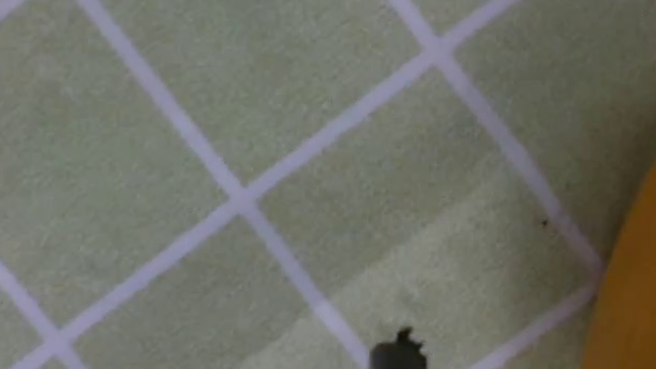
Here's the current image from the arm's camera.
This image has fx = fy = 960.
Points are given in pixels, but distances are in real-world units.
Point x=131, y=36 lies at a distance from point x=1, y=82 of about 2.2 cm.
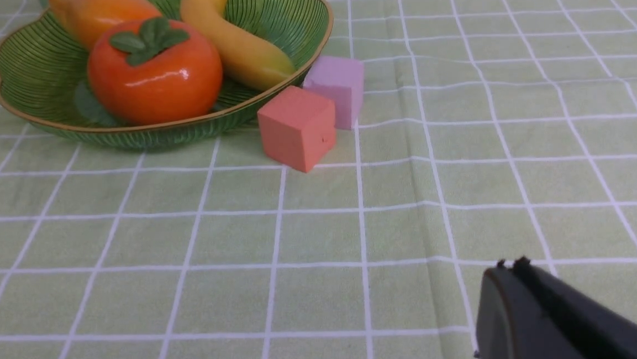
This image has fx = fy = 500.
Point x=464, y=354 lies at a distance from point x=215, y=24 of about 29.1 cm.
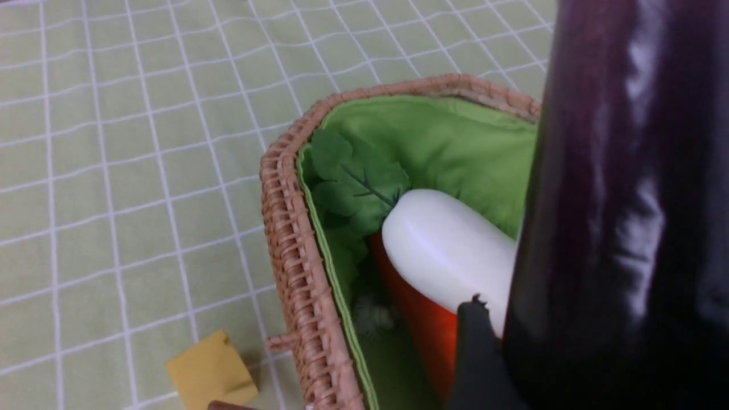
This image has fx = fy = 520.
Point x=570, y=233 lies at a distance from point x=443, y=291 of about 18.5 cm.
